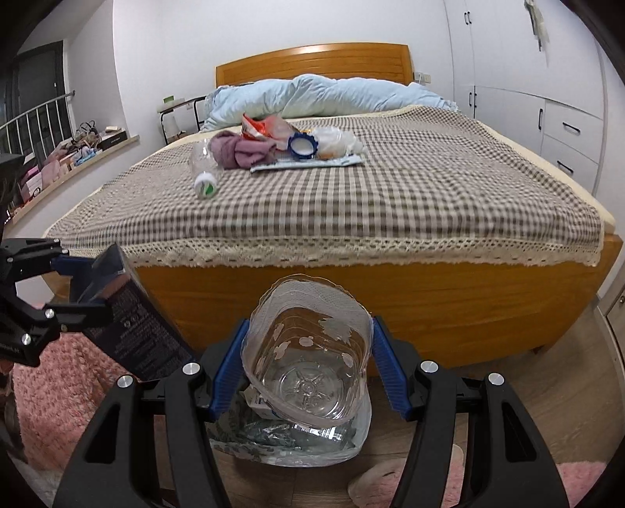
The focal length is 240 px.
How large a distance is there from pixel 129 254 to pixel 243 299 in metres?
0.202

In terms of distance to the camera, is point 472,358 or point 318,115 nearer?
point 472,358

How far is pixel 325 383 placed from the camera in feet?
0.396

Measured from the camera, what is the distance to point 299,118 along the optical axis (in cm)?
102.5

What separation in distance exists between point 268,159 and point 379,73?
195.4 centimetres

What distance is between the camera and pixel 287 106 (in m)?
1.026

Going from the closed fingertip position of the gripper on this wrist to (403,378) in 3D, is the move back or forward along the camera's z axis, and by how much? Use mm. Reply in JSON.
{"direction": "back", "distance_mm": 58}

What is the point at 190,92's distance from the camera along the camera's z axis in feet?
5.715

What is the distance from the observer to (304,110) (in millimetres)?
989

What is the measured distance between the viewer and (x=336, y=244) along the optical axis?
0.824 ft

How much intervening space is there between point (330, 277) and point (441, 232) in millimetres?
135

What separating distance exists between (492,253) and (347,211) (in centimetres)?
18.2

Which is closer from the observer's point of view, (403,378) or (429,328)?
(403,378)

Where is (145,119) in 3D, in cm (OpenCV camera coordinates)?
(-147.8, -124.9, 150.5)

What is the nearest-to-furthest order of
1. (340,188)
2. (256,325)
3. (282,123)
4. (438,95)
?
(256,325)
(340,188)
(282,123)
(438,95)

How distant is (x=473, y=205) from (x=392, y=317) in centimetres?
18.4

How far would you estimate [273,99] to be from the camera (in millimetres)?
1065

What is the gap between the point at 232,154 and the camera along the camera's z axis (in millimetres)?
362

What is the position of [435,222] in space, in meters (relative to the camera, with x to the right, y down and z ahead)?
(0.132, -0.038, 0.229)

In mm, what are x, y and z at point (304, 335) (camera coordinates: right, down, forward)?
(-3, 40, 122)

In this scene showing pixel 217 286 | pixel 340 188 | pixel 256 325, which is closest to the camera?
pixel 256 325

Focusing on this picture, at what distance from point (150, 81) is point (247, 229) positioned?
2.417 m

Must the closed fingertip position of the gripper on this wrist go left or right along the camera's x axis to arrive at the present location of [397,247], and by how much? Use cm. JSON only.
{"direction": "right", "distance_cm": 8.9}

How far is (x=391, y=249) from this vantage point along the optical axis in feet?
0.785

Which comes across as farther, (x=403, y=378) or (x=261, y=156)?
(x=261, y=156)

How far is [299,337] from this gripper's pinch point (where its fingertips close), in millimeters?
11

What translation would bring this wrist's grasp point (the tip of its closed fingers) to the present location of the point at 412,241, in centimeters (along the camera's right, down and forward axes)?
(10.5, -5.5, 10.6)
